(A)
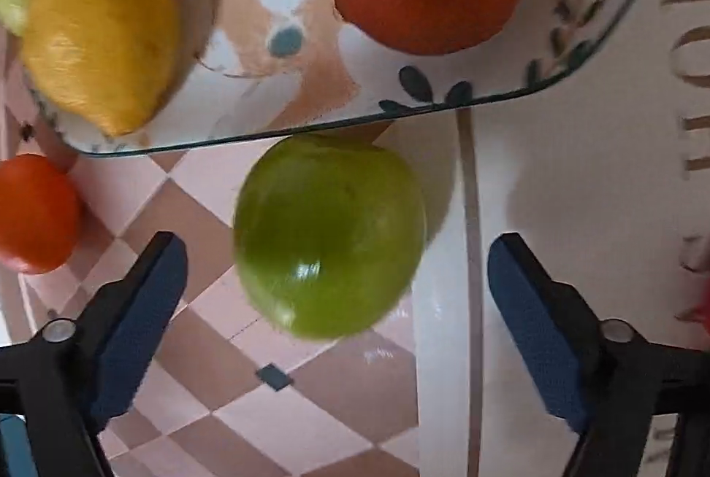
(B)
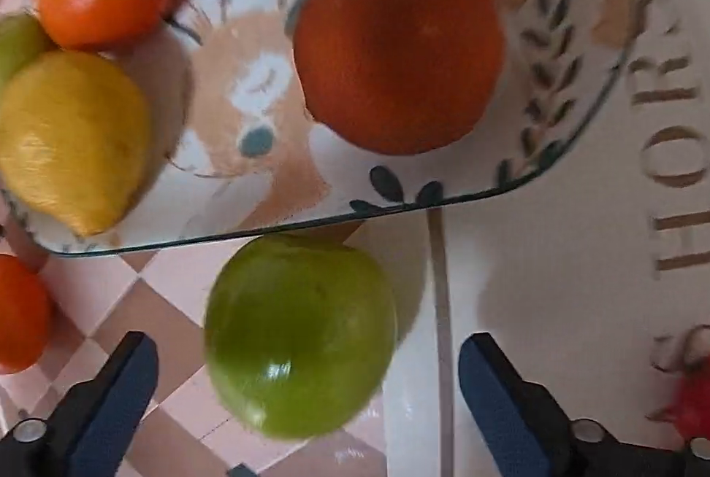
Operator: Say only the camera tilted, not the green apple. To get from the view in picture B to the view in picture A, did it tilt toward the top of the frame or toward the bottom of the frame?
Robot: Toward the bottom of the frame.
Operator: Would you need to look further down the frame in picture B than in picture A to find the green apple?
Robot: Yes.
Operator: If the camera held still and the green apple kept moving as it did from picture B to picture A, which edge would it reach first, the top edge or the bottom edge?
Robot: The top edge.
